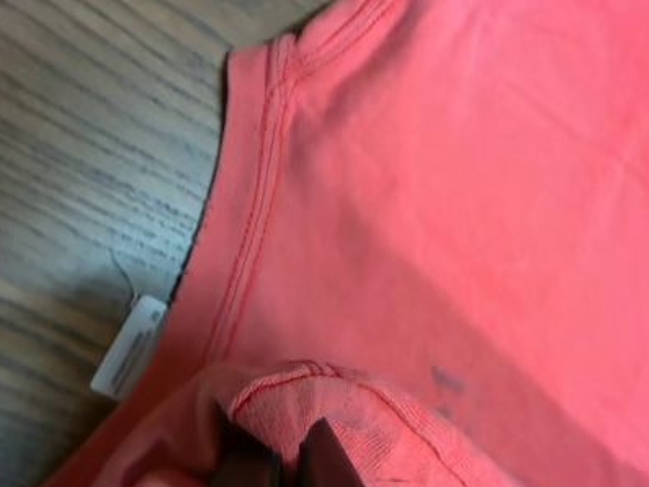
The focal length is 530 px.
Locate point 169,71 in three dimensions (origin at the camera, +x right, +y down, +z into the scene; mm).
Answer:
(-49, -54, 164)

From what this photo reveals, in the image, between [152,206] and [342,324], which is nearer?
[152,206]

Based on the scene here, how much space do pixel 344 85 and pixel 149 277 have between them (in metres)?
0.096

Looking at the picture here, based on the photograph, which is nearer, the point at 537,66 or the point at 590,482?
the point at 537,66

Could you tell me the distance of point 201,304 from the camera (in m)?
0.171

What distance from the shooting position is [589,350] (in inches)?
10.43

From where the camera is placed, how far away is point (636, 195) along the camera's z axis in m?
0.279

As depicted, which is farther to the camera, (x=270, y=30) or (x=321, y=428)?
(x=270, y=30)

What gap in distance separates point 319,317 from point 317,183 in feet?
0.158

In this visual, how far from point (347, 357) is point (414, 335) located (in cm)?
3.1

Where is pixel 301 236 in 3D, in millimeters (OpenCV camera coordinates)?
(-8, -3, 188)

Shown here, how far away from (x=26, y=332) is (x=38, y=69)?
0.075 m

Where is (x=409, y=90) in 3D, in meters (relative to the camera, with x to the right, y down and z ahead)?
(0.033, -0.059, 0.208)

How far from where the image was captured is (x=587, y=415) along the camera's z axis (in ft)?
0.873

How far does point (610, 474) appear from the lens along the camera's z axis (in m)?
0.276

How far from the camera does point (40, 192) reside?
14.7 cm

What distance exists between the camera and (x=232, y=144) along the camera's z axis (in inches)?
6.85

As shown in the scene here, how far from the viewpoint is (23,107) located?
144 millimetres

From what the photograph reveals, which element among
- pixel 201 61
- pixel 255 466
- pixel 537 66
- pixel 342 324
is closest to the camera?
pixel 255 466

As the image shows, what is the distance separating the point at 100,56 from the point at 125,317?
0.079 meters

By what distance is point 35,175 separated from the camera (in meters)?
0.146

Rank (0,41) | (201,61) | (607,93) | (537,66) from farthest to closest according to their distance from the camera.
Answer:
(607,93), (537,66), (201,61), (0,41)

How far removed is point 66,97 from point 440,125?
0.138 metres
